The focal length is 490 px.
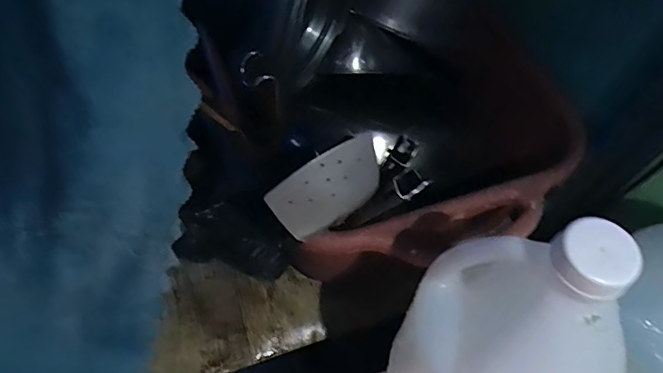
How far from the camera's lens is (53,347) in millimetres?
467

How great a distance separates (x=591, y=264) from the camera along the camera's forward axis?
0.252 m

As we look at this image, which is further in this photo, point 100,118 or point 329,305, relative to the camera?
point 329,305

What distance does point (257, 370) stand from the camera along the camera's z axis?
1.932ft

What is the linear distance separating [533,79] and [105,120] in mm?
499

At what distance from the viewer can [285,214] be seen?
0.333 metres

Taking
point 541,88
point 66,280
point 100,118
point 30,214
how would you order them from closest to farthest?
1. point 100,118
2. point 30,214
3. point 66,280
4. point 541,88

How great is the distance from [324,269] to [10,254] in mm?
310

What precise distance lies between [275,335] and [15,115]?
374 mm

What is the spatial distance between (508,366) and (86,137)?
28.9 cm

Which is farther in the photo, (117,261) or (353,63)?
(353,63)

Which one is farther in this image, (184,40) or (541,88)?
(541,88)

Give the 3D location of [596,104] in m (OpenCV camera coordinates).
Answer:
(0.286, -0.088, 0.533)

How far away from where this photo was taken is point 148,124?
29.4 cm

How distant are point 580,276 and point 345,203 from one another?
15.8 centimetres

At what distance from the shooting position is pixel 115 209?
34.7 cm

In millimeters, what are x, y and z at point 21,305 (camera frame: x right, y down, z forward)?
(-279, 107, 444)

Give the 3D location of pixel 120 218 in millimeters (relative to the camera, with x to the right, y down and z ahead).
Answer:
(-154, 23, 360)

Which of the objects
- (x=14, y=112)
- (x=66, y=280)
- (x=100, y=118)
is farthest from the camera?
(x=66, y=280)

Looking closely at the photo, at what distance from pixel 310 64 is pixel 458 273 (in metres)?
0.297

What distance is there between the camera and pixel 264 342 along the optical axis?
595 millimetres

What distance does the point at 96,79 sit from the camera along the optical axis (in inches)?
10.19

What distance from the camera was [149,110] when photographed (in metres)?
0.287
